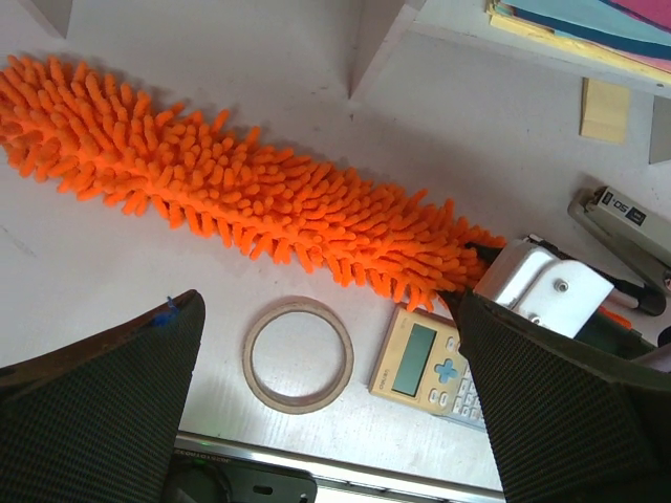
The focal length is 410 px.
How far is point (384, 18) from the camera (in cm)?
27.7
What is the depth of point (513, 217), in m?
0.392
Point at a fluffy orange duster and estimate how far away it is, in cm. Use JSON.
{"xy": [82, 130], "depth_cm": 29.6}
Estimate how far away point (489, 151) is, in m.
0.390
